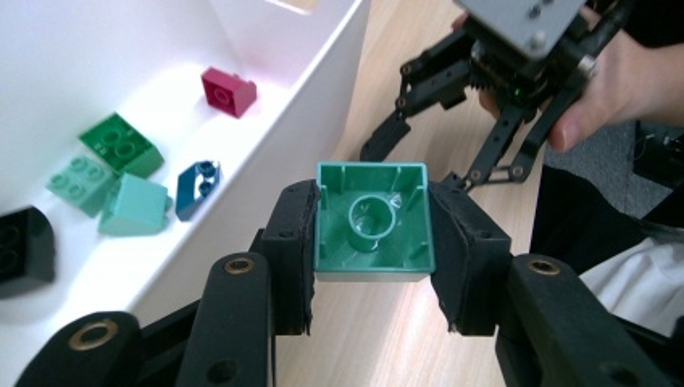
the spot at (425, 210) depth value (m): 0.101
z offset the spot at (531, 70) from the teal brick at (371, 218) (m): 0.071
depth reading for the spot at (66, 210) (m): 0.242
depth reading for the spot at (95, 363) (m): 0.049
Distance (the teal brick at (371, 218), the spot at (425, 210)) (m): 0.019
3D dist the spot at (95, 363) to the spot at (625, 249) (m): 0.430
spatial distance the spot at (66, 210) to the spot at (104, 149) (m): 0.050
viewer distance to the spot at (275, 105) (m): 0.304
